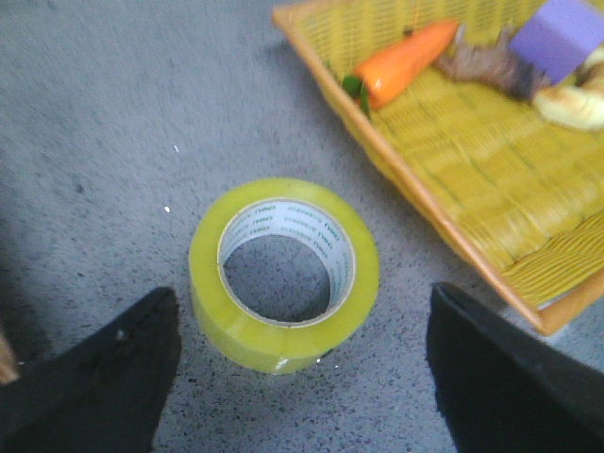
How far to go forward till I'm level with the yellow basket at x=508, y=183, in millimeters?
264 millimeters
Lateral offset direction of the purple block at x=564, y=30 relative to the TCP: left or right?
Right
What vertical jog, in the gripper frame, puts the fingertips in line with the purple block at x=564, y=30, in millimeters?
73 millimeters up
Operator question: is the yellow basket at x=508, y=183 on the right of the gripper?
Yes
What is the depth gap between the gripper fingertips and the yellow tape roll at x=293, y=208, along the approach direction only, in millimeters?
180 millimeters
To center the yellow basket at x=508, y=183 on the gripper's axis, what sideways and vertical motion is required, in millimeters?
171 millimeters to the right, then 43 millimeters down
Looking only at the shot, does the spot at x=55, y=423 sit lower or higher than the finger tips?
Lower
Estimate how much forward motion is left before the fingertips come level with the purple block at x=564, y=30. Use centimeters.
33.4 centimeters
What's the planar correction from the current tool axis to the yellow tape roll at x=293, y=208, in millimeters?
3 millimeters to the left, then 32 millimeters down
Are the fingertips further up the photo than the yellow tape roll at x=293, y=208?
No
